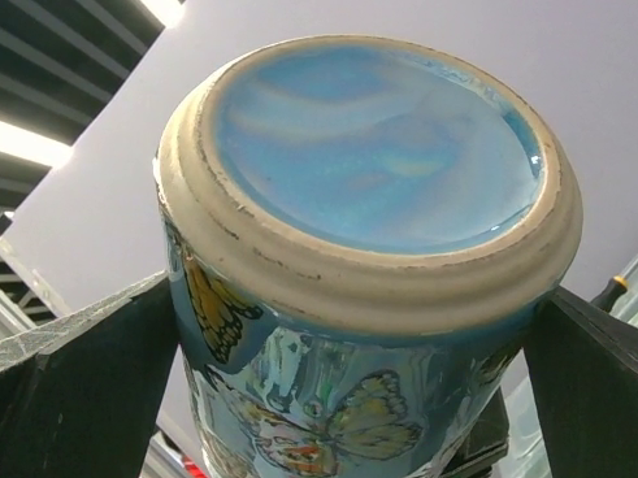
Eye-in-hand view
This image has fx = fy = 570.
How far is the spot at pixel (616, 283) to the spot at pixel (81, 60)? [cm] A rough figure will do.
304 centimeters
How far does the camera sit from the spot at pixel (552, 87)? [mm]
641 millimeters
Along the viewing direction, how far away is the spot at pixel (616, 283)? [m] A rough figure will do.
0.56 meters
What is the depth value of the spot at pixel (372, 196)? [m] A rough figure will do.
0.10 meters
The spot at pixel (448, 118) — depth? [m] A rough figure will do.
0.11 meters
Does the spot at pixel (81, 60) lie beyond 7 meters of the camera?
no
